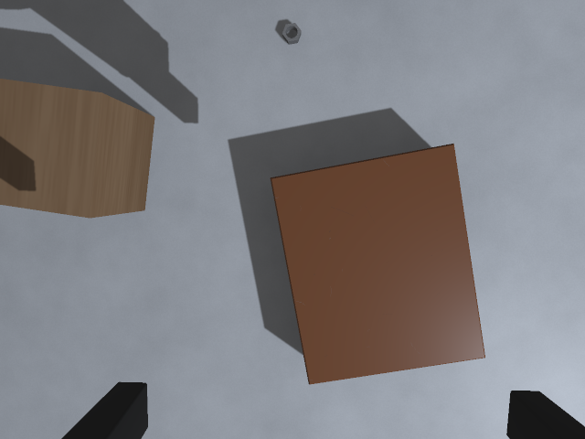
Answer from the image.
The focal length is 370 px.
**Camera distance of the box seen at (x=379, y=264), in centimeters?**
19.5

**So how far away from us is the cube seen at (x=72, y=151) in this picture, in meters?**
0.169

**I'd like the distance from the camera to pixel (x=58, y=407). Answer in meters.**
0.244

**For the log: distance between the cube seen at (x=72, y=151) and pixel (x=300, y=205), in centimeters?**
11.1

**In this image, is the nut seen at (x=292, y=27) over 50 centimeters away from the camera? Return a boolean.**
false

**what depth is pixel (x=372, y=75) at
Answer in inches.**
8.5

